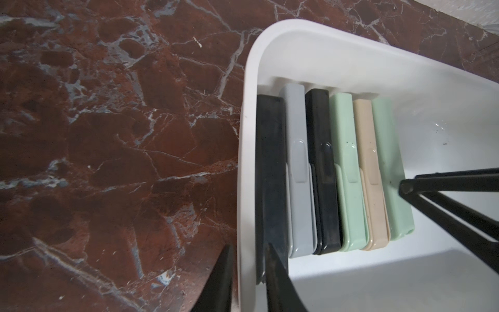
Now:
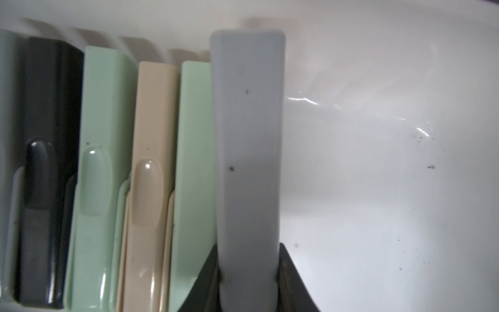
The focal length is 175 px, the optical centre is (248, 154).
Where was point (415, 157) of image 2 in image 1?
[440, 141]
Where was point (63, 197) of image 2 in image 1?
[336, 175]
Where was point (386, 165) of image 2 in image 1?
[431, 146]
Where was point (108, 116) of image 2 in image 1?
[351, 126]
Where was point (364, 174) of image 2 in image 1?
[424, 152]
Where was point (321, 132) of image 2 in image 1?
[404, 132]
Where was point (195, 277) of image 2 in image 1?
[400, 209]
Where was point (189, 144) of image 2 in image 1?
[385, 137]
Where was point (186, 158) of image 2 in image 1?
[385, 145]
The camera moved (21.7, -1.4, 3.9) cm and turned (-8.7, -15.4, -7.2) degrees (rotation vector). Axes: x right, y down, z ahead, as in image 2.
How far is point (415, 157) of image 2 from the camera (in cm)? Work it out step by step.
Same point in image 1: (440, 141)
Lens distortion: small
With the camera's turn undone = (440, 141) rotated by (8.7, 15.4, 7.2) degrees = (600, 141)
Disparity in x = 600 − 415 = 185 px
Pixels from centre = 600 − 248 = 352 px
Depth = (focal length × move right − pixels from centre × move ahead) / disparity = (175 × 21.7 − 352 × 3.9) / 185 = (3797.5 − 1372.8) / 185 = 2424.7 / 185 = 13.1 cm
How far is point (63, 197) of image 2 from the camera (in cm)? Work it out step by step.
Same point in image 1: (336, 175)
Lens distortion: small
With the camera's turn undone = (336, 175) rotated by (8.7, 15.4, 7.2) degrees = (402, 166)
Disparity in x = 402 − 63 = 339 px
Pixels from centre = 402 − 248 = 154 px
Depth = (focal length × move right − pixels from centre × move ahead) / disparity = (175 × 21.7 − 154 × 3.9) / 339 = (3797.5 − 600.6) / 339 = 3196.9 / 339 = 9.4 cm
